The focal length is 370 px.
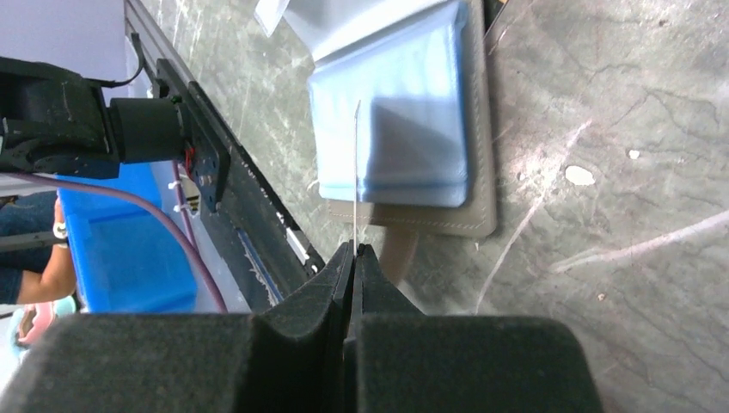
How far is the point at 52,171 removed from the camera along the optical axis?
29.9 cm

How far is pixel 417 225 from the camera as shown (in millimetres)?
161

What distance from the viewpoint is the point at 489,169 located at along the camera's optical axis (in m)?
0.134

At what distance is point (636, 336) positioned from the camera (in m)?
0.109

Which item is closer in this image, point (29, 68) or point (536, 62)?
point (536, 62)

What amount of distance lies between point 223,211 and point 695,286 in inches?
13.28

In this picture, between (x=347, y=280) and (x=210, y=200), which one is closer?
(x=347, y=280)

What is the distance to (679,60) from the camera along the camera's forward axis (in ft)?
0.301

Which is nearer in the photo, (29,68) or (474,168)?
(474,168)

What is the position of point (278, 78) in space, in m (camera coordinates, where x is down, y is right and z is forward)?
(-0.082, -0.060, 0.243)

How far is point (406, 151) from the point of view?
151 millimetres

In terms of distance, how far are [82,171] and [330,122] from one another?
262mm

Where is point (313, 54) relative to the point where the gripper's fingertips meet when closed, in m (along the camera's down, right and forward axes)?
(-0.098, -0.025, 0.048)

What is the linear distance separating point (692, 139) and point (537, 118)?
0.133 ft

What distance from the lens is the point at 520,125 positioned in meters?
0.126

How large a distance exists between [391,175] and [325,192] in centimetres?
5.4

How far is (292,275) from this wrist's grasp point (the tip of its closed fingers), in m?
0.136

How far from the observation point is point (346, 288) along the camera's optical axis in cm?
9.6

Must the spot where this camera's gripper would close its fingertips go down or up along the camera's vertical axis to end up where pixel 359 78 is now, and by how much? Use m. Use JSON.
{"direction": "up", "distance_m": 0.074}

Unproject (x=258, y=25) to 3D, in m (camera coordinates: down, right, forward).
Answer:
(-0.122, -0.077, 0.252)

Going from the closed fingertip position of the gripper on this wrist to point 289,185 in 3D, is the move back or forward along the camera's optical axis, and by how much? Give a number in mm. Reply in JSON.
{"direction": "forward", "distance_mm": 106}

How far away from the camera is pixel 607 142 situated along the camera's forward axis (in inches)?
4.20

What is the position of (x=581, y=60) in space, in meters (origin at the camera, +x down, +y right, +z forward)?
(-0.042, 0.062, 0.108)

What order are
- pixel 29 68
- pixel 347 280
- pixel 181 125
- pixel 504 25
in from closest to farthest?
pixel 347 280 → pixel 504 25 → pixel 29 68 → pixel 181 125

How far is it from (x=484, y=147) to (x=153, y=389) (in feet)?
0.404

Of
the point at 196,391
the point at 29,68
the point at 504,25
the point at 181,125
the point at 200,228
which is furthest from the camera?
the point at 200,228

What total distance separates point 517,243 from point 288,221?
0.174 m
